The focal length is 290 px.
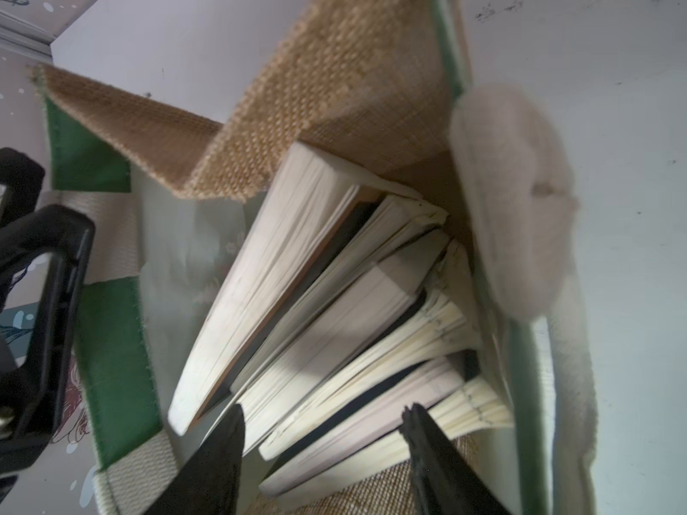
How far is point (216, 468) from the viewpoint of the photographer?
69 millimetres

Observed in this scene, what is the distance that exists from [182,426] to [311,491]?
0.071 metres

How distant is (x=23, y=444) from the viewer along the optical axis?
95mm

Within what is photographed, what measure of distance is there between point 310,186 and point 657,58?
0.921 feet

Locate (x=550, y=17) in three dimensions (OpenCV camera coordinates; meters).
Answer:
(0.160, -0.174, 0.233)

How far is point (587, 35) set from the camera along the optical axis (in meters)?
0.226

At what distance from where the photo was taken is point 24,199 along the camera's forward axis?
0.398 feet

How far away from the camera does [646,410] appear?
0.241 meters

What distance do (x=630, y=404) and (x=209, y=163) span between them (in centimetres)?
33.9

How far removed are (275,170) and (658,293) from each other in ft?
0.960

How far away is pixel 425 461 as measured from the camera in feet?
0.260

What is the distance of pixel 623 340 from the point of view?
0.789 ft

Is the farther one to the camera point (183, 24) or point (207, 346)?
point (183, 24)

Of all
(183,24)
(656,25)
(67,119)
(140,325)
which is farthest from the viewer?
(183,24)

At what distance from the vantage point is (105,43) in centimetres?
44.0

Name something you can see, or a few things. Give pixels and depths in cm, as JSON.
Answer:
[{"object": "books", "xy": [273, 268], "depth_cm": 10.6}]

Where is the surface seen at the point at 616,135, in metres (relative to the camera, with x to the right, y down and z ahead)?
(0.202, -0.085, 0.227)
